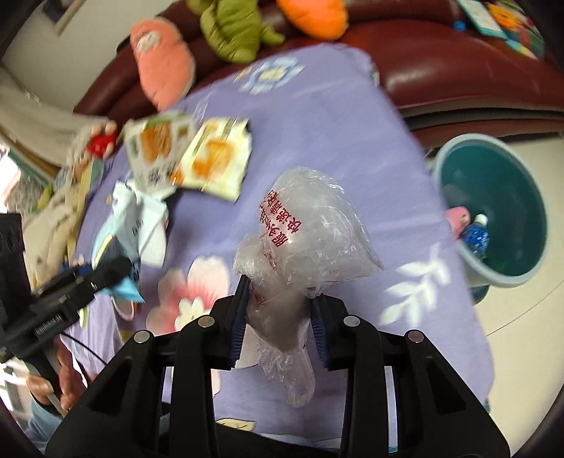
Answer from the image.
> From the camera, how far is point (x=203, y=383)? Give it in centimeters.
4.5 centimeters.
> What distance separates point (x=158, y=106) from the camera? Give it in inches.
28.2 inches.
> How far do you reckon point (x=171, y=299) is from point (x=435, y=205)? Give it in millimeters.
299 millimeters.
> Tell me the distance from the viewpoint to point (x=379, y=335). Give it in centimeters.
6.7 centimeters.
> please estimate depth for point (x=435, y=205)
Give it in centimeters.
15.9 centimeters.
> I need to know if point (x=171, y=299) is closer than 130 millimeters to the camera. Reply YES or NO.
NO.
